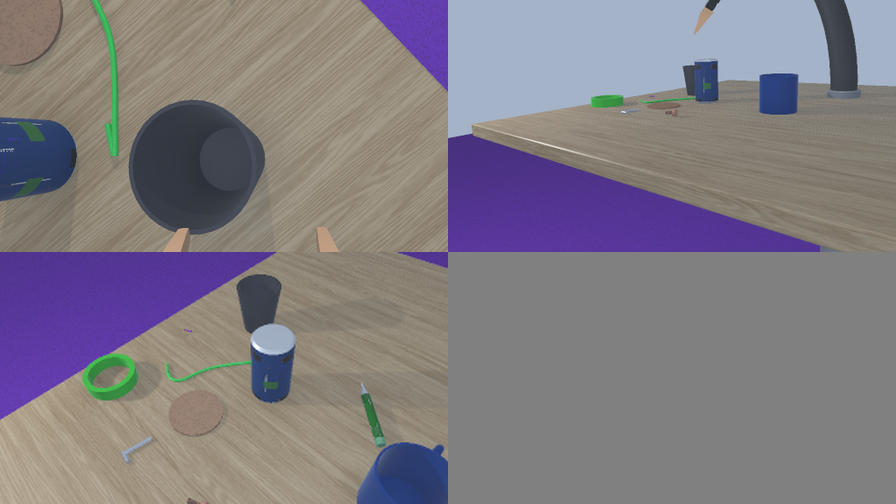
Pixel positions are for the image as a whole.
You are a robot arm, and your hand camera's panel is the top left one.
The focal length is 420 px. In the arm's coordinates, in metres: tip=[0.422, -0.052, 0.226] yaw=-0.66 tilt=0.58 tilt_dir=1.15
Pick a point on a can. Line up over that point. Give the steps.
Can: at (1, 159)
Going straight down, the gripper lands at: (304, 177)
Error right in the picture ~ -0.204 m
Error up in the picture ~ 0.019 m
Picture right, in the arm's axes = (cos(yaw), sin(yaw)) = (cos(-0.66), sin(-0.66)) = (0.790, -0.613)
Picture up, in the arm's axes = (-sin(yaw), cos(yaw)) = (0.613, 0.790)
Move = error right * picture right + error up * picture up = -0.204 * (0.790, -0.613) + 0.019 * (0.613, 0.790) = (-0.150, 0.140) m
Goal = tip + move = (0.422, -0.052) + (-0.150, 0.140) = (0.272, 0.088) m
Distance to move = sqrt((-0.150)**2 + 0.140**2) = 0.205 m
Lined up before the move (within 0.02 m)? 0.205 >= 0.02, so no
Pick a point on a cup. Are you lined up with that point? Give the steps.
Cup: at (194, 166)
Going straight down, the gripper lands at: (304, 177)
Error right in the picture ~ -0.090 m
Error up in the picture ~ 0.010 m
Picture right, in the arm's axes = (cos(yaw), sin(yaw)) = (cos(-0.66), sin(-0.66)) = (0.790, -0.613)
Picture up, in the arm's axes = (-sin(yaw), cos(yaw)) = (0.613, 0.790)
Move = error right * picture right + error up * picture up = -0.090 * (0.790, -0.613) + 0.010 * (0.613, 0.790) = (-0.065, 0.063) m
Goal = tip + move = (0.422, -0.052) + (-0.065, 0.063) = (0.357, 0.011) m
Distance to move = sqrt((-0.065)**2 + 0.063**2) = 0.091 m
Lined up (within 0.02 m)? 0.091 >= 0.02, so no
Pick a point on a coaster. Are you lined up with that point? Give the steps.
Coaster: at (18, 18)
Going straight down, the gripper lands at: (304, 177)
Error right in the picture ~ -0.269 m
Error up in the picture ~ 0.147 m
Picture right, in the arm's axes = (cos(yaw), sin(yaw)) = (cos(-0.66), sin(-0.66)) = (0.790, -0.613)
Picture up, in the arm's axes = (-sin(yaw), cos(yaw)) = (0.613, 0.790)
Move = error right * picture right + error up * picture up = -0.269 * (0.790, -0.613) + 0.147 * (0.613, 0.790) = (-0.122, 0.281) m
Goal = tip + move = (0.422, -0.052) + (-0.122, 0.281) = (0.300, 0.229) m
Distance to move = sqrt((-0.122)**2 + 0.281**2) = 0.306 m
Lined up (within 0.02 m)? 0.306 >= 0.02, so no
